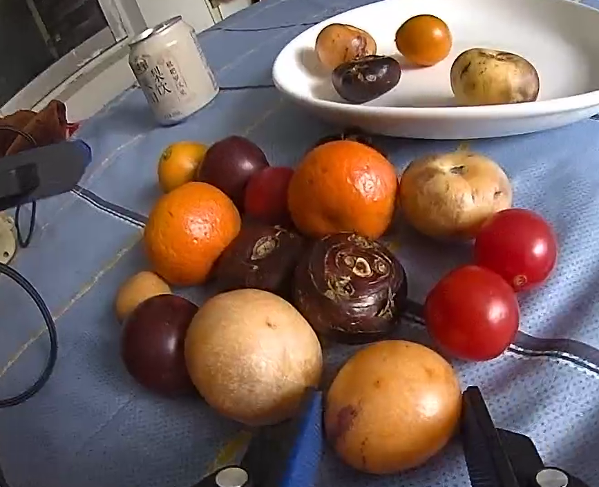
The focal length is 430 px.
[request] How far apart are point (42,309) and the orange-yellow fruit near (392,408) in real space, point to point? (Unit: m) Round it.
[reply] 0.24 m
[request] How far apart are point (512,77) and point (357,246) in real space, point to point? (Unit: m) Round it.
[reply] 0.12 m
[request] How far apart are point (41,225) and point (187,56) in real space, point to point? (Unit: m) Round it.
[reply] 0.20 m
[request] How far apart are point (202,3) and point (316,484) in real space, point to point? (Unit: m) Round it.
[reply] 1.70 m
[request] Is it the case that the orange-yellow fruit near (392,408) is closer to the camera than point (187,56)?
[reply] yes
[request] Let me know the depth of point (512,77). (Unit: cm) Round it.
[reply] 18 cm
